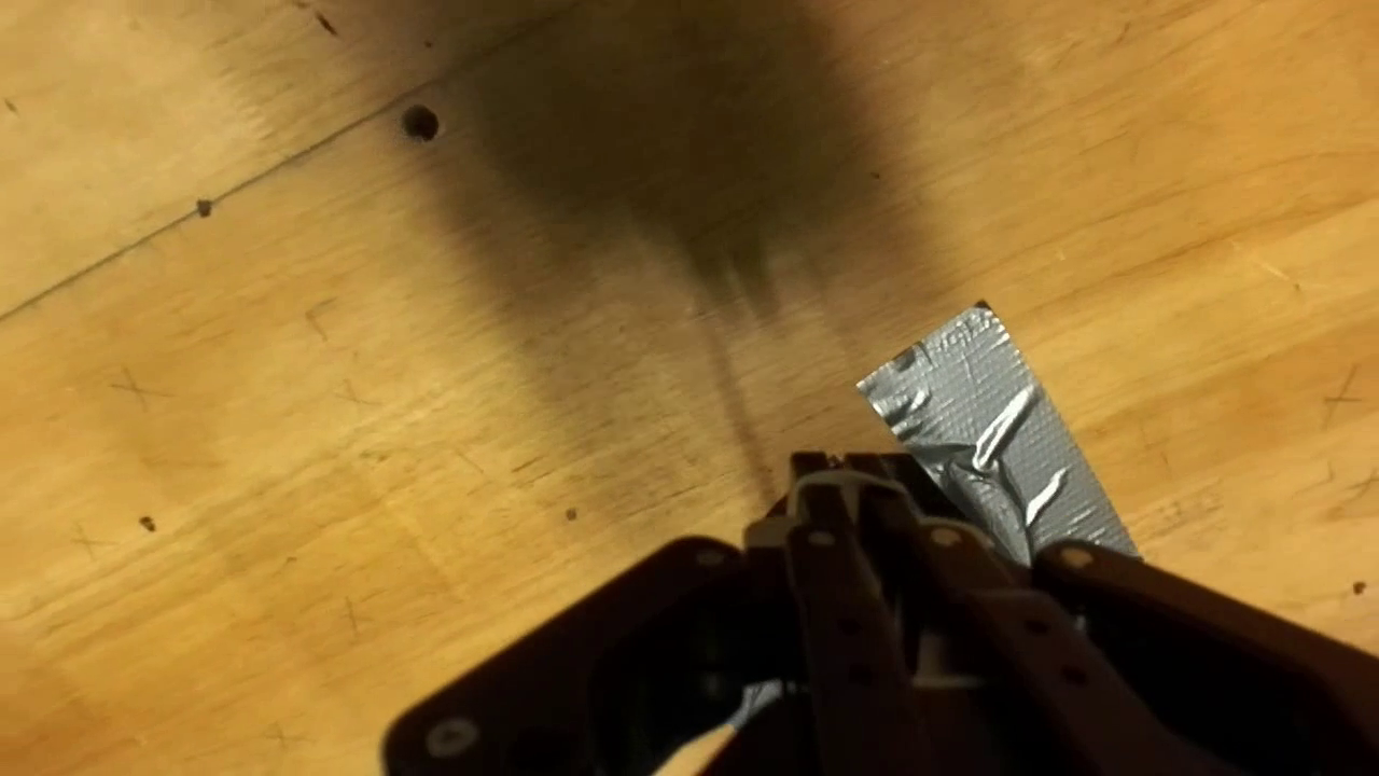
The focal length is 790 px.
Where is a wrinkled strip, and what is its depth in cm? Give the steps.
Position in the image: (955, 395)
Opposite edges: (951, 498), (1062, 423)
Apparent size = sqrt((1062 - 951)^2 + (498 - 423)^2) = 134 px
True size ≈ 4.5 cm
Distance from the camera = focal length * true size / apparent size = 790 * 4.5 / 134 = 26.5 cm
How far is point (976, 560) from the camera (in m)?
0.121
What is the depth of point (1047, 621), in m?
0.098
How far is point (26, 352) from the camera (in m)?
0.245
